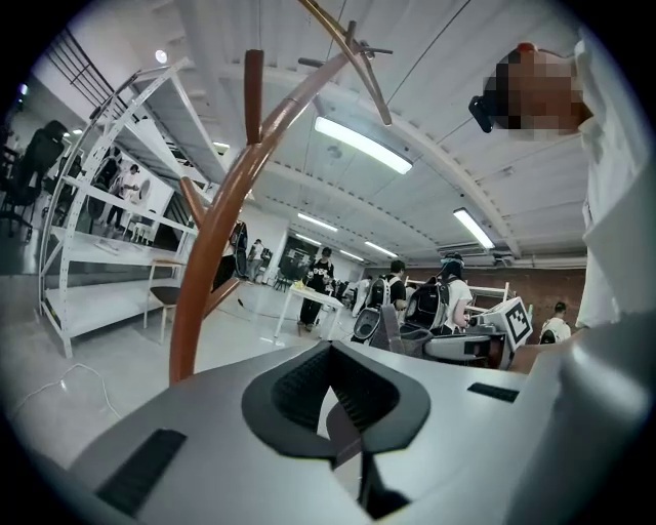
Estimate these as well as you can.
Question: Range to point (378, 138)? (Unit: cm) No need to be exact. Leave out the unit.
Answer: 161

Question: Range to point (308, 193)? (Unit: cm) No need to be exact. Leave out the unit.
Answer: 362

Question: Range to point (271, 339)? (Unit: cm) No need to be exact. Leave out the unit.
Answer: 194

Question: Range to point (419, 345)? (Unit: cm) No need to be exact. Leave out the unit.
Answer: 19

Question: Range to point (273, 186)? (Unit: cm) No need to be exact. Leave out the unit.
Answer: 373

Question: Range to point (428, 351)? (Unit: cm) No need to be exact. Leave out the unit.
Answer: 18

